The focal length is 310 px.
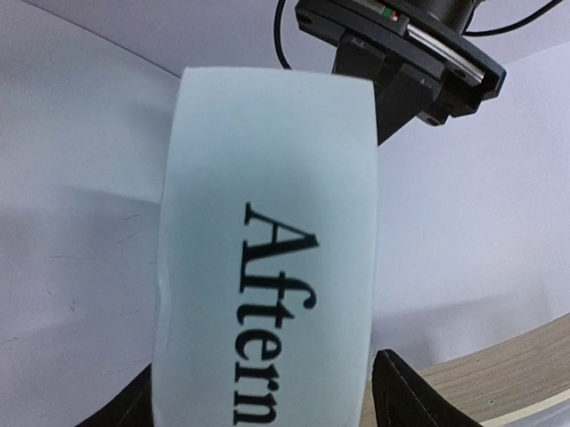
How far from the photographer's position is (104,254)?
0.580 ft

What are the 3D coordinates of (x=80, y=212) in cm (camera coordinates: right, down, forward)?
(-12.8, -0.1, 17.0)

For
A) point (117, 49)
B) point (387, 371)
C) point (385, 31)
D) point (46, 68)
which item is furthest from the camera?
point (117, 49)

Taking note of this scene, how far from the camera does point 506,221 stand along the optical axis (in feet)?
1.718

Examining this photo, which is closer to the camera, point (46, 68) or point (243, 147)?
point (243, 147)

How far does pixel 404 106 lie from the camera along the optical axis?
114 mm

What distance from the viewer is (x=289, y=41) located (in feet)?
1.124

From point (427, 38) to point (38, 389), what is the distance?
9.72 inches

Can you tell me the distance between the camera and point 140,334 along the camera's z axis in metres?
0.177

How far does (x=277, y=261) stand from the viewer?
6.2cm

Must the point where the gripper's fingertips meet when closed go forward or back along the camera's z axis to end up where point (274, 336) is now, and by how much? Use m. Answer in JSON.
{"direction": "back", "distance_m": 0.034}

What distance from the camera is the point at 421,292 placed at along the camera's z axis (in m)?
0.595

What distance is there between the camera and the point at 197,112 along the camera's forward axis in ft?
0.219

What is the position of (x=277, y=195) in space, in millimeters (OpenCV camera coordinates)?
(0, -4, 64)

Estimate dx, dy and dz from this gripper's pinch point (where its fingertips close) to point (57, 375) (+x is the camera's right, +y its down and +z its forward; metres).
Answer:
(-0.116, 0.033, 0.023)

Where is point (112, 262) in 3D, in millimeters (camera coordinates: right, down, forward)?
(-110, 32, 180)

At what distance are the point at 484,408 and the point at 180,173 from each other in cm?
39.7

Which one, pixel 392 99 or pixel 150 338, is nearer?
pixel 392 99

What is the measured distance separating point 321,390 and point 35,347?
150 mm

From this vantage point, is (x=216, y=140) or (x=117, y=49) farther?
(x=117, y=49)

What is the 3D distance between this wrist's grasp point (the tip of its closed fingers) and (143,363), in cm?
12.3

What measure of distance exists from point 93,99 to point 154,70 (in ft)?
0.358

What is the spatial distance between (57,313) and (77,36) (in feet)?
0.755

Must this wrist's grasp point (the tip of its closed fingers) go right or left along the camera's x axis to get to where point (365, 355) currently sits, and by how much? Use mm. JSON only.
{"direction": "right", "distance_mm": 19}

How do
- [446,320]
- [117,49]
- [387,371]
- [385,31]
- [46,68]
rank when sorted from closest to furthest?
[387,371], [385,31], [46,68], [117,49], [446,320]

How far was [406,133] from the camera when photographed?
24.58 inches

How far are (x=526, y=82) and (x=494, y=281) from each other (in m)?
0.457
